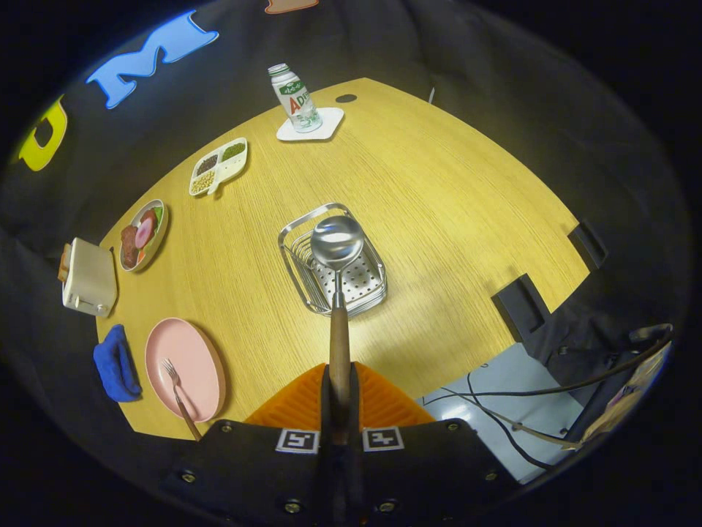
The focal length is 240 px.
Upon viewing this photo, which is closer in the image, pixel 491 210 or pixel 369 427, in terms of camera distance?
pixel 369 427

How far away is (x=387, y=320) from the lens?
0.870 ft

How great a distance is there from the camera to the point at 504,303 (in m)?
0.225

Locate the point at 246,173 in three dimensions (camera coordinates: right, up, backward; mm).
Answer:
(-213, 216, -433)

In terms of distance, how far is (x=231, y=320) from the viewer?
30.0cm

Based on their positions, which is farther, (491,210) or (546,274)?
(491,210)

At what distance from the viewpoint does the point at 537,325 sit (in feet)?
0.659

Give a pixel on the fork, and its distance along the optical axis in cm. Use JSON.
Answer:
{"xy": [181, 406], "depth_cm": 23.9}

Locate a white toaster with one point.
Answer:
(88, 278)

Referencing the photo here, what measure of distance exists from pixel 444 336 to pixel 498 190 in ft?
0.878

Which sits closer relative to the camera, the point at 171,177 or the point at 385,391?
the point at 385,391

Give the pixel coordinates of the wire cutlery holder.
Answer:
(299, 282)

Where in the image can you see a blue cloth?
(115, 363)

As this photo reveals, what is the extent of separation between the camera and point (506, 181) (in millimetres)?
316

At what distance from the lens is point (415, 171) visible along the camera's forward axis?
1.151ft

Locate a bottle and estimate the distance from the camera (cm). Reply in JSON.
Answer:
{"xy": [294, 96], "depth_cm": 35.2}

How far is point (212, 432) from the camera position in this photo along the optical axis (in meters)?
0.052

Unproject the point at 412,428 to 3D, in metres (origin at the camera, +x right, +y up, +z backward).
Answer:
(0.022, -0.066, -0.063)

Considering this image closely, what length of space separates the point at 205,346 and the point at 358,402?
0.293m

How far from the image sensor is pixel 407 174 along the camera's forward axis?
35.1cm

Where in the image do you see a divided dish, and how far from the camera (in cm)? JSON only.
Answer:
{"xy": [219, 167], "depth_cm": 44.9}

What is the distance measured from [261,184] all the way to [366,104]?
0.369m

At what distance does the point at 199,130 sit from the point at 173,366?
714 millimetres
